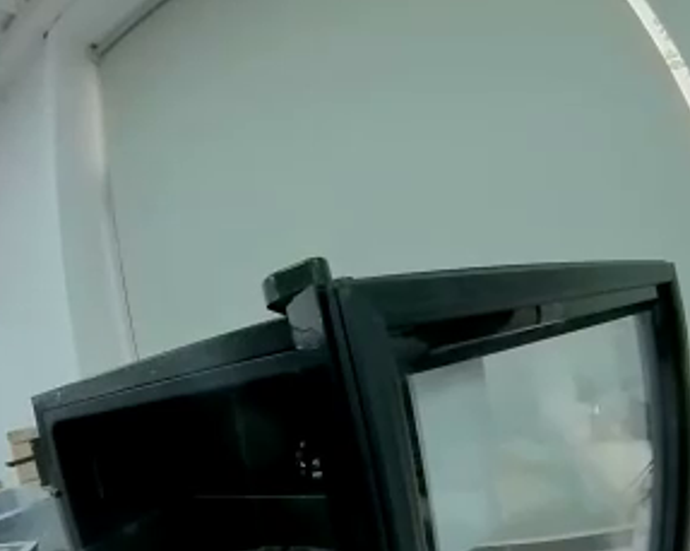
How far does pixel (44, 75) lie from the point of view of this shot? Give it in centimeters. Somewhere near 116.3 centimeters.
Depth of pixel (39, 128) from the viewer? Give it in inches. Maybe 43.6 inches.
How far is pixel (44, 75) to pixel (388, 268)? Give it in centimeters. Approximately 154.7 centimeters.
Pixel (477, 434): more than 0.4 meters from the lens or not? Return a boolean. false
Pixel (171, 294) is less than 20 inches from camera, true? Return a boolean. false
